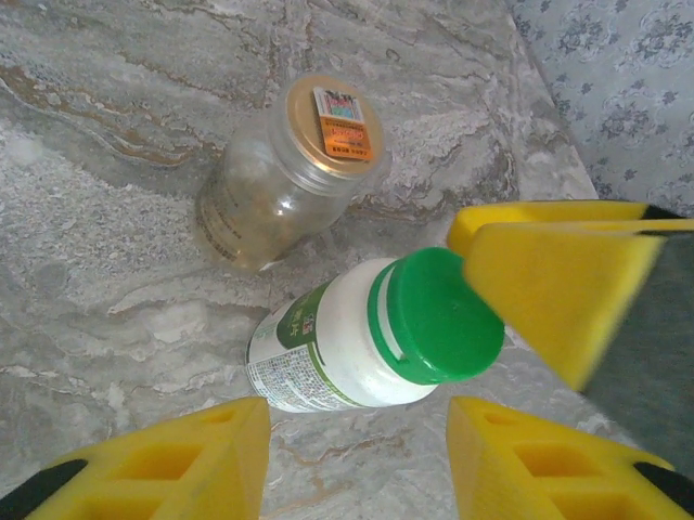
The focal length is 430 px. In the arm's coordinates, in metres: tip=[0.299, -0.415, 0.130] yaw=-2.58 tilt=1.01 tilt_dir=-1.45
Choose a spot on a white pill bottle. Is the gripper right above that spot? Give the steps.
White pill bottle: pixel (325, 352)
Where the gripper would land: (210, 436)
Offset right in the image ≈ 0.012 m
Offset up in the image ≈ 0.023 m
Image right, in the arm's axes = (cos(yaw), sin(yaw)) = (cos(-2.58), sin(-2.58)) = (-0.846, -0.533)
Image up, in the arm's axes = (-sin(yaw), cos(yaw)) = (0.533, -0.846)
Move = offset right × image right + offset up × image up = 0.012 × (-0.846, -0.533) + 0.023 × (0.533, -0.846) = (0.002, -0.026) m
New position = tip + move = (0.299, -0.415) + (0.002, -0.026) = (0.301, -0.441) m
Length of the move = √(0.002² + (-0.026)²) = 0.026 m
Lined up (within 0.02 m)? 0.026 ≥ 0.02, so no
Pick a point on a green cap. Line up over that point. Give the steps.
Green cap: pixel (439, 314)
Where the gripper would land: (210, 436)
Offset right in the image ≈ 0.025 m
Offset up in the image ≈ 0.028 m
Image right, in the arm's axes = (cos(yaw), sin(yaw)) = (cos(-2.58), sin(-2.58)) = (-0.846, -0.533)
Image up, in the arm's axes = (-sin(yaw), cos(yaw)) = (0.533, -0.846)
Move = offset right × image right + offset up × image up = 0.025 × (-0.846, -0.533) + 0.028 × (0.533, -0.846) = (-0.006, -0.037) m
New position = tip + move = (0.299, -0.415) + (-0.006, -0.037) = (0.293, -0.452) m
Length of the move = √((-0.006)² + (-0.037)²) = 0.037 m
Lined up already (within 0.02 m)? 0.037 ≥ 0.02, so no
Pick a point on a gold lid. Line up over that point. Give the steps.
Gold lid: pixel (331, 119)
Where the gripper would land: (210, 436)
Offset right in the image ≈ -0.003 m
Offset up in the image ≈ 0.091 m
Image right, in the arm's axes = (cos(yaw), sin(yaw)) = (cos(-2.58), sin(-2.58)) = (-0.846, -0.533)
Image up, in the arm's axes = (-sin(yaw), cos(yaw)) = (0.533, -0.846)
Move = offset right × image right + offset up × image up = -0.003 × (-0.846, -0.533) + 0.091 × (0.533, -0.846) = (0.051, -0.075) m
New position = tip + move = (0.299, -0.415) + (0.051, -0.075) = (0.350, -0.490) m
Length of the move = √(0.051² + (-0.075)²) = 0.091 m
Lined up already (within 0.02 m)? 0.091 ≥ 0.02, so no
